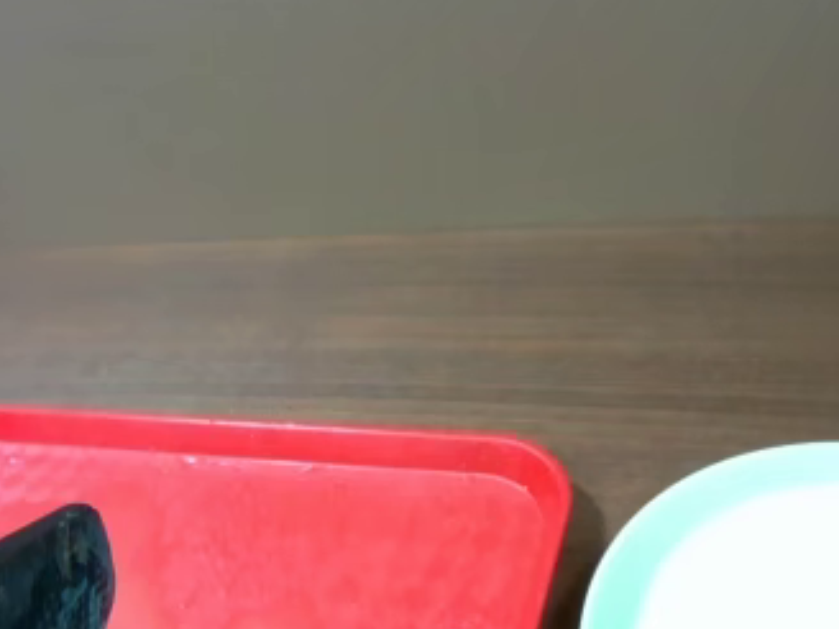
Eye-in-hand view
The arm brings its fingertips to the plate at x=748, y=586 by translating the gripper 87 mm right, 171 mm down and 153 mm forward.
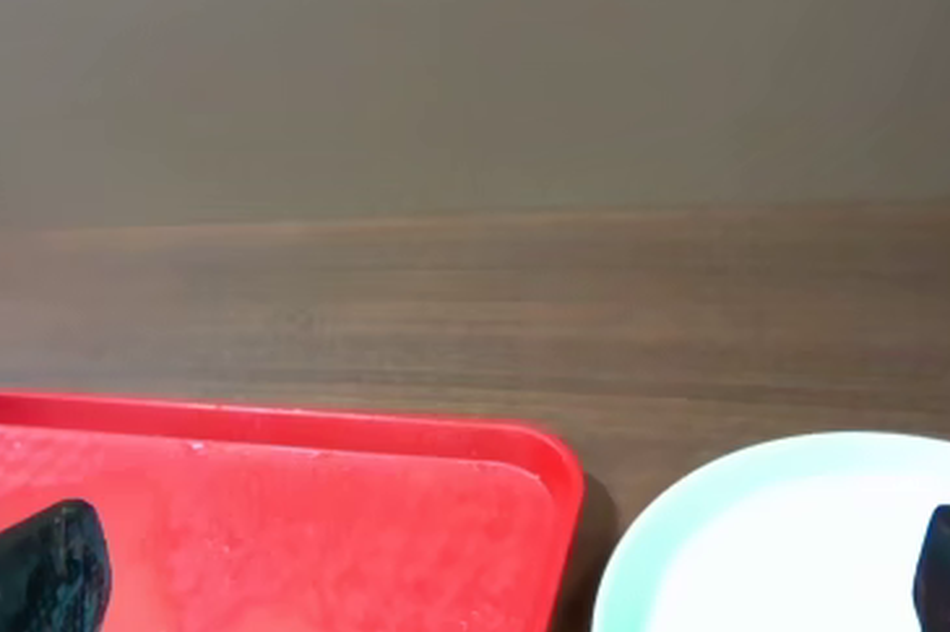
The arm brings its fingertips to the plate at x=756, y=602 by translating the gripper 85 mm right, 171 mm down and 145 mm forward.
